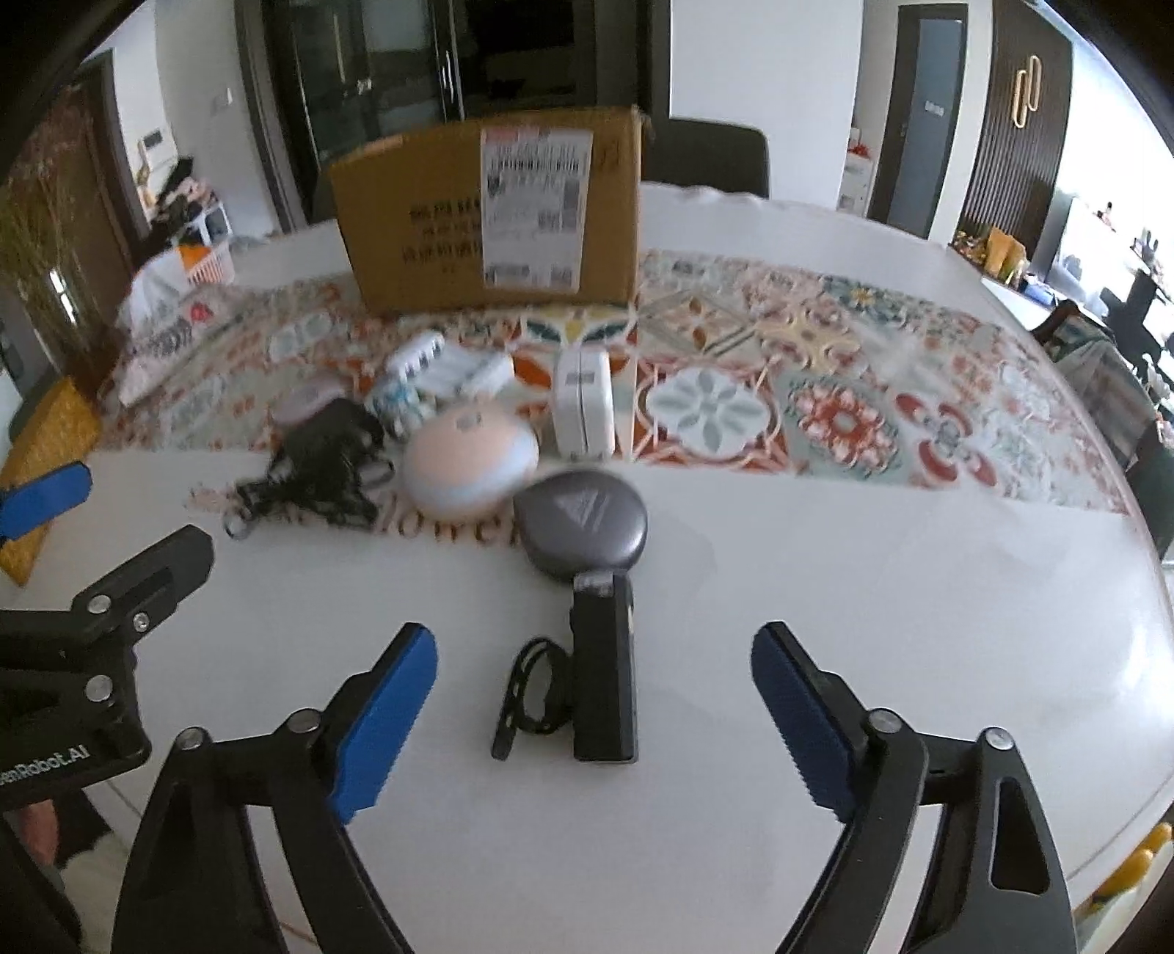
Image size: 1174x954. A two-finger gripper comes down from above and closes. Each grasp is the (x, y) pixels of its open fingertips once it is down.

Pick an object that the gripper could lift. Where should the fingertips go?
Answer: [[537, 418], [631, 415]]

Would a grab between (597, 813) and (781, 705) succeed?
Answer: No

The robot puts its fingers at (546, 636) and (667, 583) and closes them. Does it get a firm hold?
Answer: Yes

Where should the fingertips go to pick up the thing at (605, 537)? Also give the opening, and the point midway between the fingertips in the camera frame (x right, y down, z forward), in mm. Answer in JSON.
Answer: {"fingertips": [[544, 618], [657, 593]], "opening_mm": 48, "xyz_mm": [3, 42, 184]}

